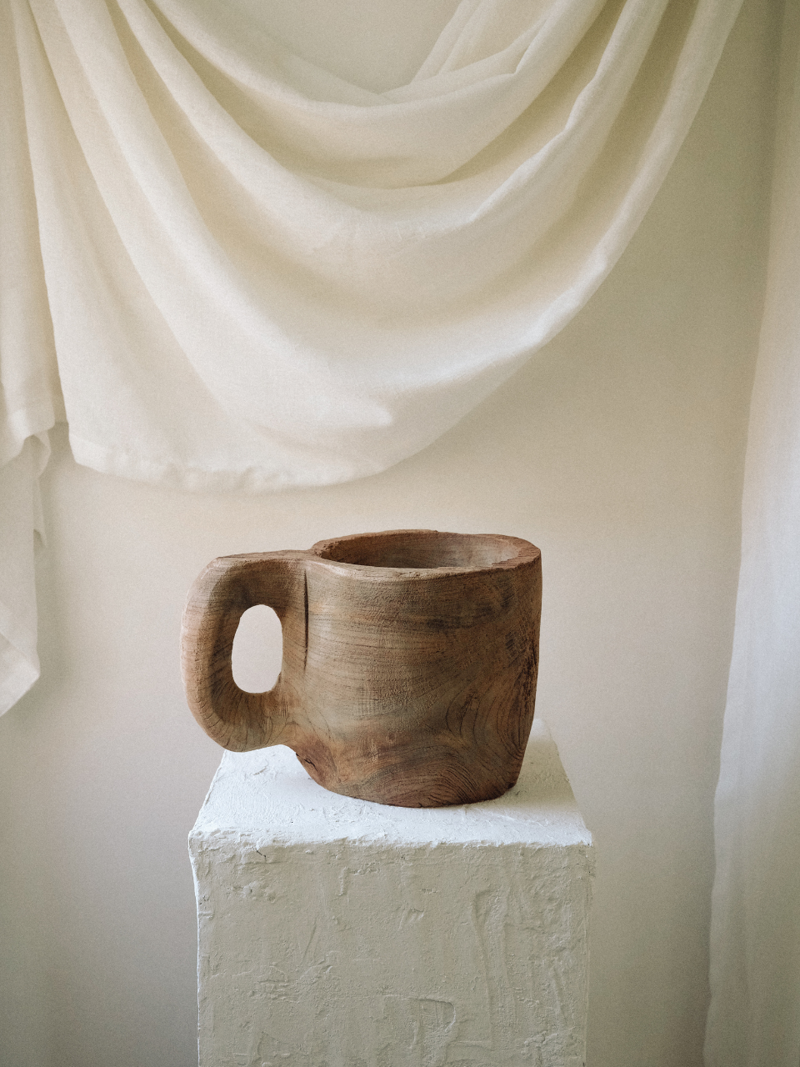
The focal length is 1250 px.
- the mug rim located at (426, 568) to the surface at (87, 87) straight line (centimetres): 36.1
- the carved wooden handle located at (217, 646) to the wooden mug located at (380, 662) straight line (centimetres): 8.3
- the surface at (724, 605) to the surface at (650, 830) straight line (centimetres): 17.2
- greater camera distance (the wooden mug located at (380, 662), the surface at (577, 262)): surface at (577, 262)
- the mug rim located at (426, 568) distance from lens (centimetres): 69.9
